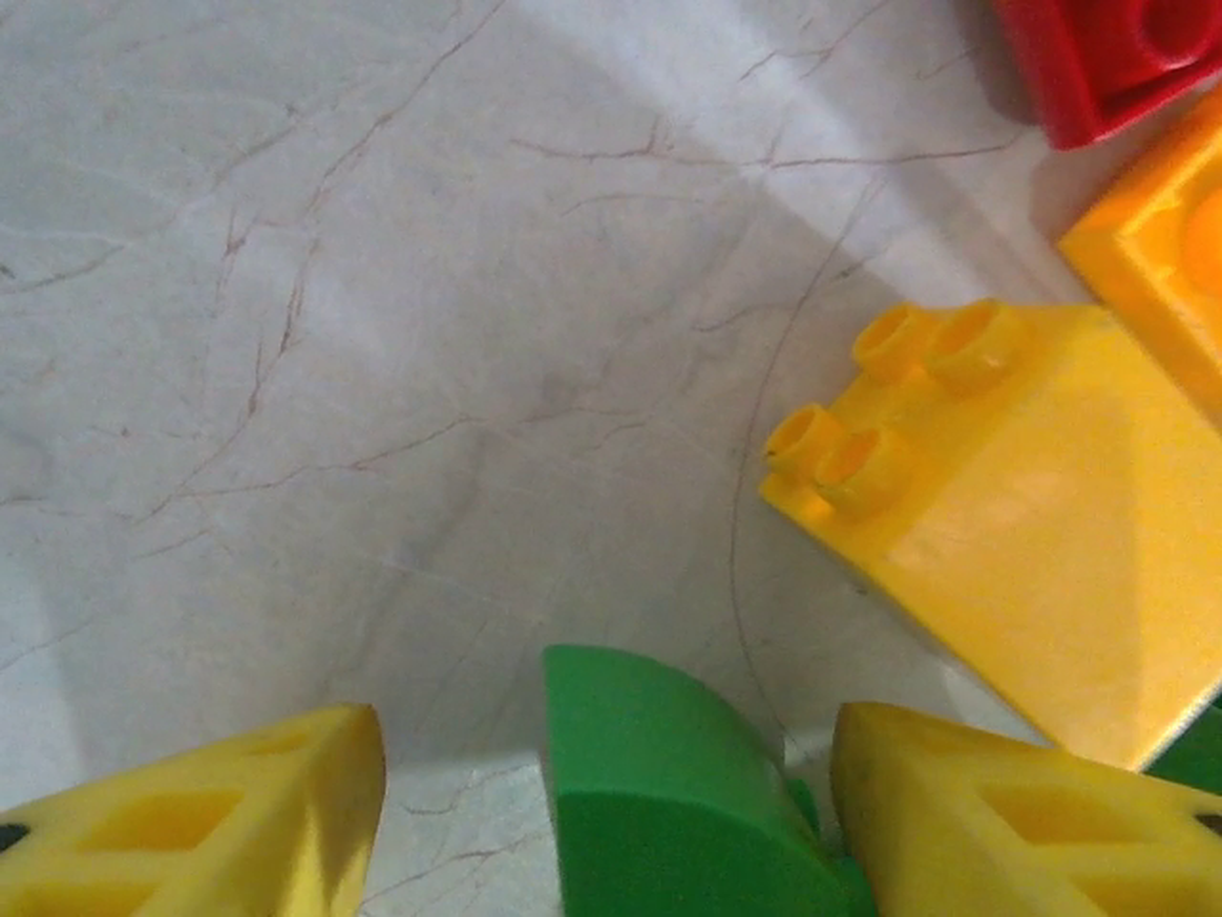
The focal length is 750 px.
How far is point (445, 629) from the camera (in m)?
0.097
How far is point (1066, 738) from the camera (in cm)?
7.2
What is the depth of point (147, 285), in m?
0.085
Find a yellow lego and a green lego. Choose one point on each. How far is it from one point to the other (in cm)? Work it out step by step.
Yellow lego: at (1012, 469), depth ≈ 6.7 cm
Green lego: at (680, 820), depth ≈ 6.9 cm
Gap across the image ≈ 4.4 cm
Depth gap = 6.9 − 6.7 = 0.2 cm
Straight-line distance = √(gap across the image² + depth gap²) = √(4.4² + 0.2²) = 4.4 cm
